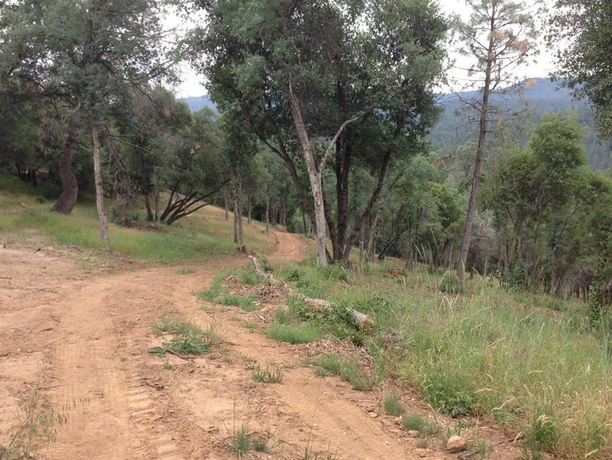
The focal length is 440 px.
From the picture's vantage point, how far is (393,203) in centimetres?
3149

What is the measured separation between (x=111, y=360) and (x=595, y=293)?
11.3 metres

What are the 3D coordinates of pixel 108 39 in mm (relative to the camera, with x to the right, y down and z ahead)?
(-6979, -6719, 15838)

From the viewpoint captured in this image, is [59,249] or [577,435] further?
[59,249]

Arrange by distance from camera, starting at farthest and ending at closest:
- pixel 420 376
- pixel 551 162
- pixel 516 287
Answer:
pixel 551 162
pixel 516 287
pixel 420 376

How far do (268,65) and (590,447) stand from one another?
1343 cm

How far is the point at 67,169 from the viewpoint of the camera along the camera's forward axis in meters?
25.0

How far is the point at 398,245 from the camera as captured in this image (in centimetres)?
4014

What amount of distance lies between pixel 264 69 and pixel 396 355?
11.0 m

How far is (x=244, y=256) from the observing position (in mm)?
21008

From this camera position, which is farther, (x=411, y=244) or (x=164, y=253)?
(x=411, y=244)

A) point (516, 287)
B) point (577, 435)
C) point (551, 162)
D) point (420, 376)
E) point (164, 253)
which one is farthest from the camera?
point (551, 162)

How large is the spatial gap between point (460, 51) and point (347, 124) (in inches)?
198

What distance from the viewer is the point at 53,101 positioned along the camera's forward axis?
75.0ft

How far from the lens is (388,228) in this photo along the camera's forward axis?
40295 millimetres

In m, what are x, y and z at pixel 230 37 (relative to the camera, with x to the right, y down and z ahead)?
(-2.58, -6.57, 15.21)

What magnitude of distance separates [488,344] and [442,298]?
4.22ft

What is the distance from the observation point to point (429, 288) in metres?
6.76

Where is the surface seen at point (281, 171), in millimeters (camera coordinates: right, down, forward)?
(-2245, -5458, 41122)

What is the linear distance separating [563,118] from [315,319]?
71.2ft

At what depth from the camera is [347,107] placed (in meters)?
16.2

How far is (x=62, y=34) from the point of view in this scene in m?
15.4
